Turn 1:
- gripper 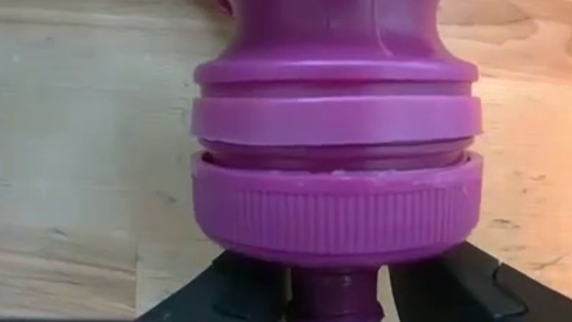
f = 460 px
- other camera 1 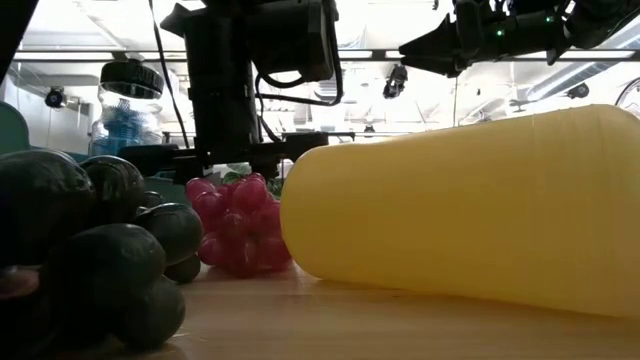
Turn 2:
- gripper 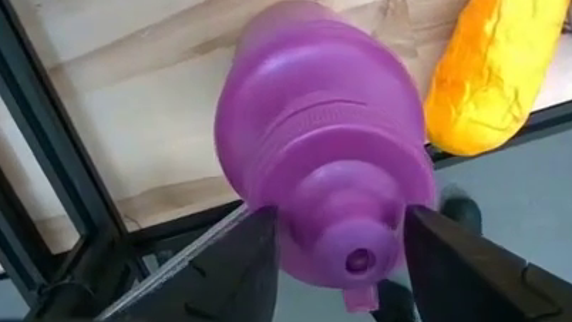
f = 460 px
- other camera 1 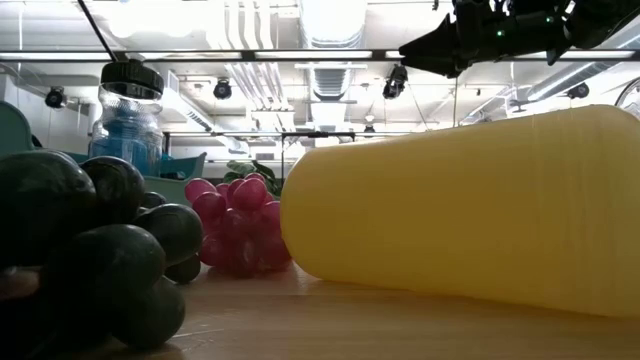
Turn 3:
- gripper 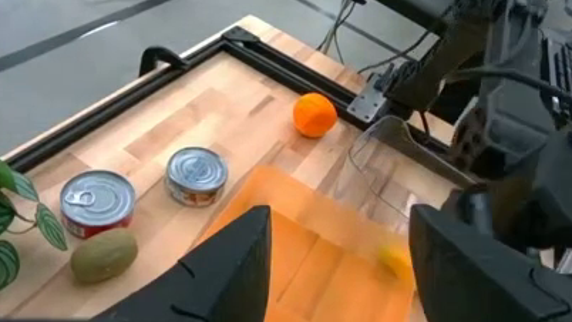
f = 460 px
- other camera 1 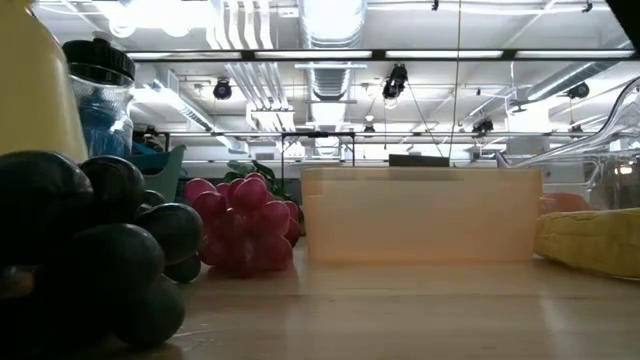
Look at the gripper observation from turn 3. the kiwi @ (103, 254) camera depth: 51.3 cm.
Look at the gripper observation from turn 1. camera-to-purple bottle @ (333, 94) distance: 6.3 cm.
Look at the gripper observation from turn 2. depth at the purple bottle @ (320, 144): 10.5 cm.
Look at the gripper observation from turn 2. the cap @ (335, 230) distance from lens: 9.9 cm.
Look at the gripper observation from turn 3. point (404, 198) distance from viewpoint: 78.2 cm.
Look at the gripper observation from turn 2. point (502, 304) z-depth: 6.5 cm.
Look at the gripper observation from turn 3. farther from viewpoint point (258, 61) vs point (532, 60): Point (258, 61).
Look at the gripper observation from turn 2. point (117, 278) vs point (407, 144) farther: Point (117, 278).
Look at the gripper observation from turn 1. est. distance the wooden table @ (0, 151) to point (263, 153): 7.8 cm.
